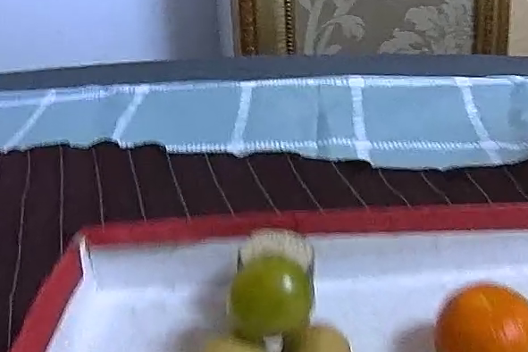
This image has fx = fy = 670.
Q1. If the image is rotated 180 degrees, which side of the orange at (485,330) does the green tomato at (272,293) end up on: right or left?
A1. right

Q2. In image terms, which way, right or left, should the gripper shift to go from the orange at (485,330) over to the green tomato at (272,293)?
A2. left

